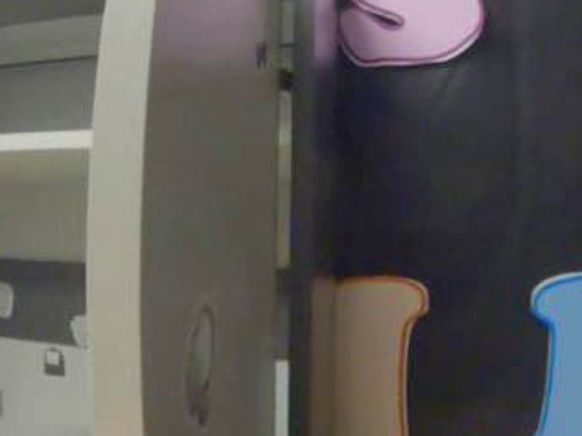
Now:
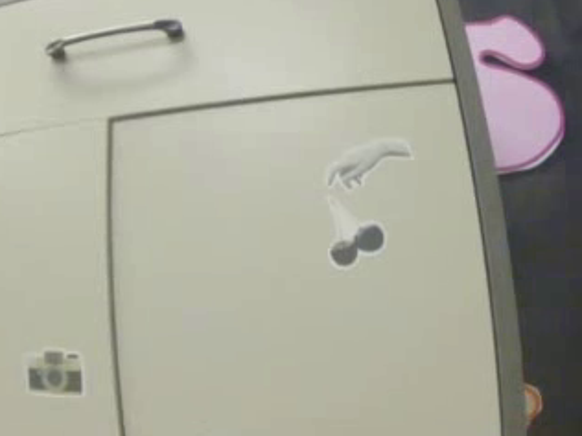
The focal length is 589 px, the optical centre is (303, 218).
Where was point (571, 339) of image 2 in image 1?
[461, 244]
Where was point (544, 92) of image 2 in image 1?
out of view
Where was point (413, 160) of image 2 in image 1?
hidden
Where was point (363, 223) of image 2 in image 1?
hidden
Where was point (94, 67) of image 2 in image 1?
out of view
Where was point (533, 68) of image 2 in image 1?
out of view
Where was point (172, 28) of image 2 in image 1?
out of view
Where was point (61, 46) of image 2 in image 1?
out of view
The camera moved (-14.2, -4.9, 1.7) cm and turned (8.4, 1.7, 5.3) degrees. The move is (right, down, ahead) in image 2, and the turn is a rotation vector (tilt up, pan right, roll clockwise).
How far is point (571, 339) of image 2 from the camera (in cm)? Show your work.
Match in image 1: (461, 244)
Lens distortion: too large to triangulate
Depth by eye ≈ 62.3 cm
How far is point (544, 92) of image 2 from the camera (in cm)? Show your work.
Match in image 1: out of view, so can't triangulate
Depth by eye ≈ 66.4 cm
